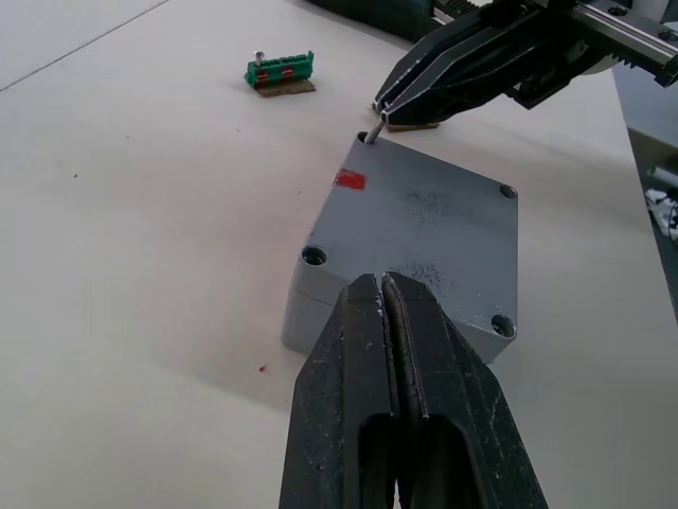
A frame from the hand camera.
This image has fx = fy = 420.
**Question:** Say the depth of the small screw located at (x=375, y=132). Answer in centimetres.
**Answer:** 15.2 centimetres

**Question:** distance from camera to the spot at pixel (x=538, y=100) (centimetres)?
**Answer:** 17.3 centimetres

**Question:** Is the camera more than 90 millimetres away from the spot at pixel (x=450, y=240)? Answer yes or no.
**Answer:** yes

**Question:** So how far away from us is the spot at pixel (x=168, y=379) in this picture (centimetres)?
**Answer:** 13.3 centimetres

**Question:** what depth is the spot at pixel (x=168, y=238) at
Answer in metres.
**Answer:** 0.166 metres

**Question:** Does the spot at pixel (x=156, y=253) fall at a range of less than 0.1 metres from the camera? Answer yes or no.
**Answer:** no

